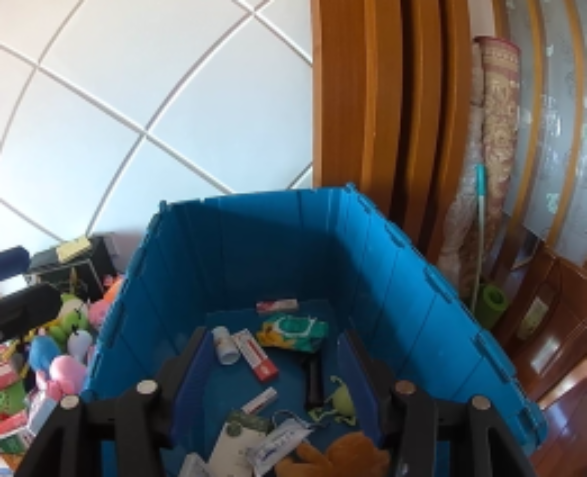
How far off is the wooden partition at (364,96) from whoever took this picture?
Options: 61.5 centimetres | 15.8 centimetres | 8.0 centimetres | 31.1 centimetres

61.5 centimetres

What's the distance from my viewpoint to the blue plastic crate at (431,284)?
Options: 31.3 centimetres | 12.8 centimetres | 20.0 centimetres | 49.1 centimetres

31.3 centimetres

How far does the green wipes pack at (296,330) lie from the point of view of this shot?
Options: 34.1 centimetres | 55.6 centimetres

55.6 centimetres

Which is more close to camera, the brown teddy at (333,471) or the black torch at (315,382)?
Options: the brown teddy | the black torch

the brown teddy

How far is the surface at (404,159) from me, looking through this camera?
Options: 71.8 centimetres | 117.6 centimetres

71.8 centimetres

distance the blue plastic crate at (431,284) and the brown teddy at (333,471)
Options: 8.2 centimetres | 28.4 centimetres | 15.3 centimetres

28.4 centimetres

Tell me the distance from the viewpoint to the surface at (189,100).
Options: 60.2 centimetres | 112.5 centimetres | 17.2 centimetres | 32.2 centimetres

60.2 centimetres

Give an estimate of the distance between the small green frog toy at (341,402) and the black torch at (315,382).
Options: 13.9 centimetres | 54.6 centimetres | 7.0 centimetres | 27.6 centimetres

7.0 centimetres

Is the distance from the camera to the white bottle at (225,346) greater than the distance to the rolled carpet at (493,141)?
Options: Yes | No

No

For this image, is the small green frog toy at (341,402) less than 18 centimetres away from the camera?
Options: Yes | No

No

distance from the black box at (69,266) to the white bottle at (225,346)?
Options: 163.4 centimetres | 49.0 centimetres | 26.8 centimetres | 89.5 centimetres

49.0 centimetres

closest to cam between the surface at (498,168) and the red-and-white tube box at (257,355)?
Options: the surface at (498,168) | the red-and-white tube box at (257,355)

the red-and-white tube box at (257,355)

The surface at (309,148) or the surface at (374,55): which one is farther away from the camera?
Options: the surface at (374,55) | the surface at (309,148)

the surface at (309,148)

